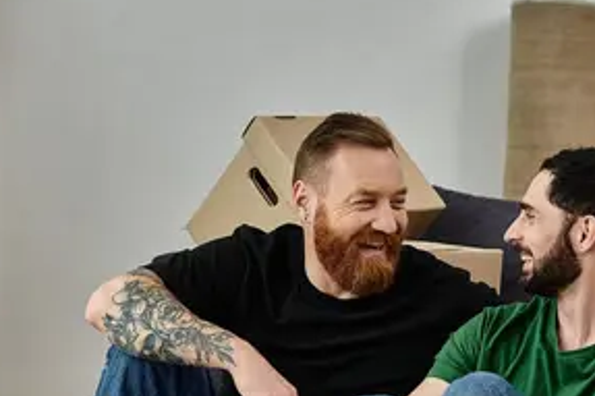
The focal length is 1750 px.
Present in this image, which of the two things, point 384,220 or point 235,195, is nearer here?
point 384,220

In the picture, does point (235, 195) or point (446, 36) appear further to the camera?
point (446, 36)

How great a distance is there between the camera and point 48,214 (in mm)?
5270

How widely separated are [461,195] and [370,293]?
115 centimetres

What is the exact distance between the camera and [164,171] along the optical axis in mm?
5328

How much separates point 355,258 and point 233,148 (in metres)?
2.40

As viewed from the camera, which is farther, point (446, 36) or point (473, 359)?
point (446, 36)

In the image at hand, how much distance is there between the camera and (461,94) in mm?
5502

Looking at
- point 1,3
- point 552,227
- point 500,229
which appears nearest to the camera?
point 552,227

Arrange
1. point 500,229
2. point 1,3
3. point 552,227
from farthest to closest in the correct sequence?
point 1,3 > point 500,229 > point 552,227

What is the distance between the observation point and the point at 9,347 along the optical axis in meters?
5.26

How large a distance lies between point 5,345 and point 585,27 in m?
2.01

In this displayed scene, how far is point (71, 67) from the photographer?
17.2 feet

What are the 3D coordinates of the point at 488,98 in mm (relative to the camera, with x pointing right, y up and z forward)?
(600, 313, 5516)

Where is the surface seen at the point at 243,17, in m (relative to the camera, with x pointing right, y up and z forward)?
(-0.16, 0.55, 5.36)

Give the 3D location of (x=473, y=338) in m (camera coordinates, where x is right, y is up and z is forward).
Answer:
(0.29, -0.23, 2.86)

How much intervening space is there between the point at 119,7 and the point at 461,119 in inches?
44.2

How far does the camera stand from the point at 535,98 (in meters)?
5.31

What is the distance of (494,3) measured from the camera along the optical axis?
18.1 feet

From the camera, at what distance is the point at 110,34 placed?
527cm

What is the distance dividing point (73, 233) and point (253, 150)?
157cm

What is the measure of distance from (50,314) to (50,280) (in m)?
0.10

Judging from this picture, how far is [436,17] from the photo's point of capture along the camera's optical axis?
216 inches
